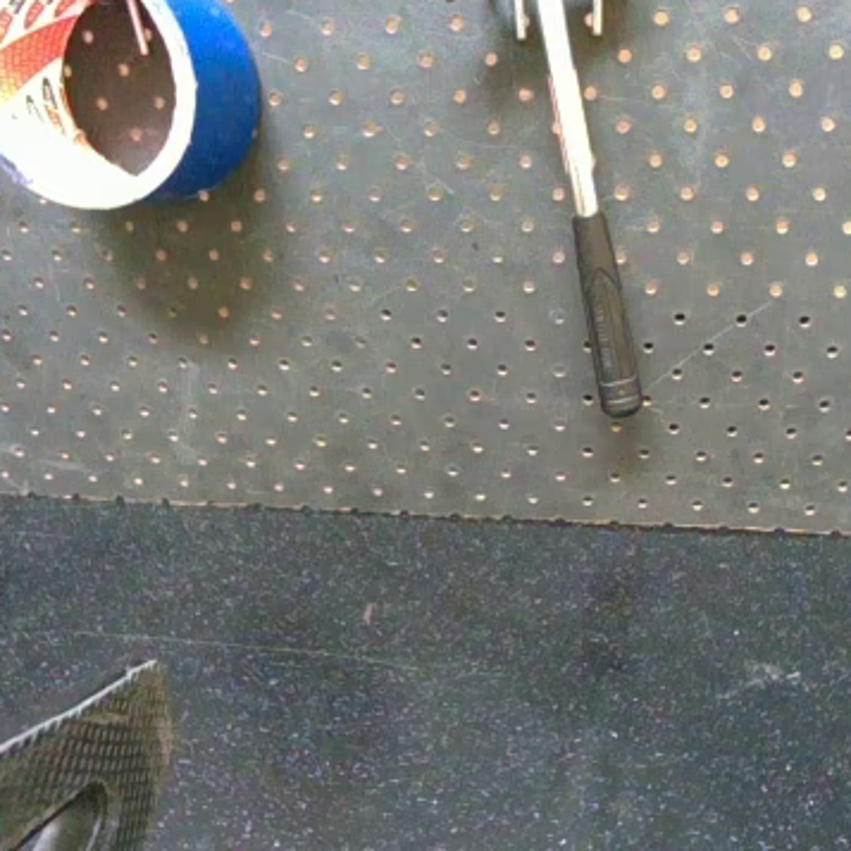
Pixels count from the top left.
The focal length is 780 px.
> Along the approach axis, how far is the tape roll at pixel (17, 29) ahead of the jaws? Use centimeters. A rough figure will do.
25 cm from the fingertips.
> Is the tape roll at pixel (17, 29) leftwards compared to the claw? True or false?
true
